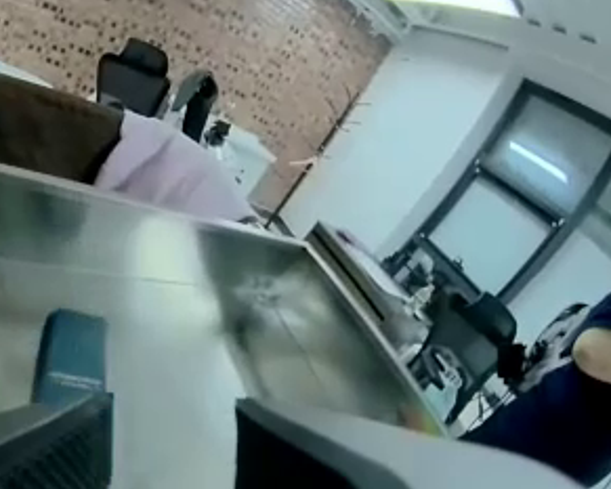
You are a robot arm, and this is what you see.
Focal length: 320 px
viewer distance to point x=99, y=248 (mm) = 194
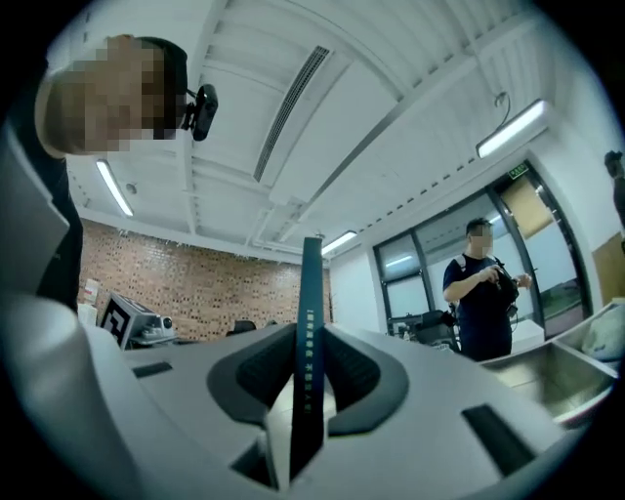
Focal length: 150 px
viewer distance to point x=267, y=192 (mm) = 2115
